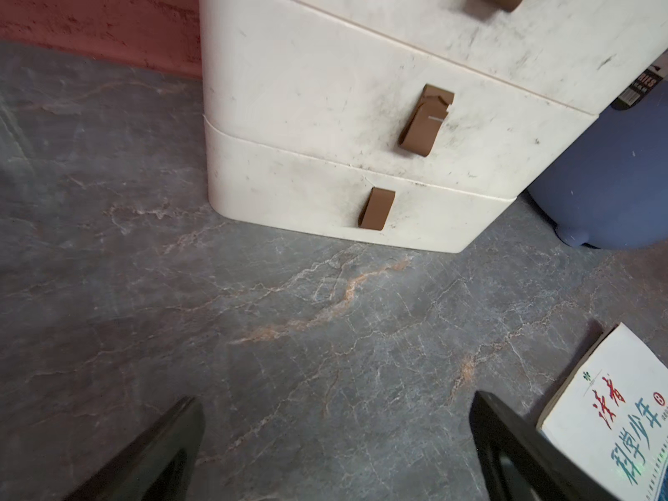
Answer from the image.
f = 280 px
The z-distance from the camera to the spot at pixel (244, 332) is 19.4 cm.
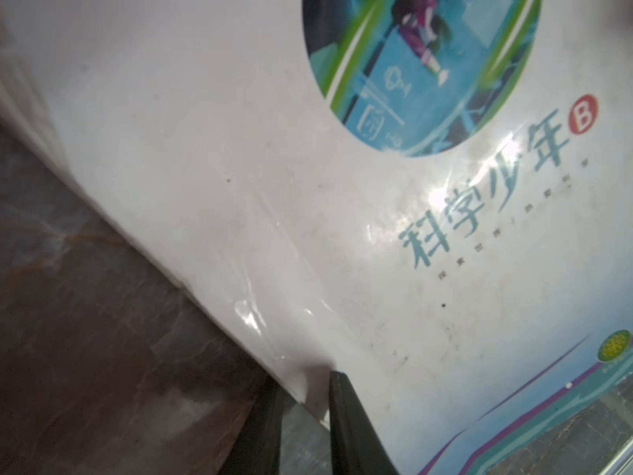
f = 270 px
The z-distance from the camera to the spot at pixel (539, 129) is 8.8 cm.
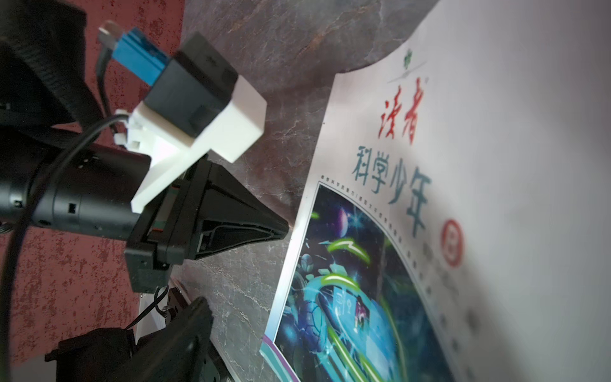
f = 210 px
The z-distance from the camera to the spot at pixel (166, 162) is 11.5 cm.
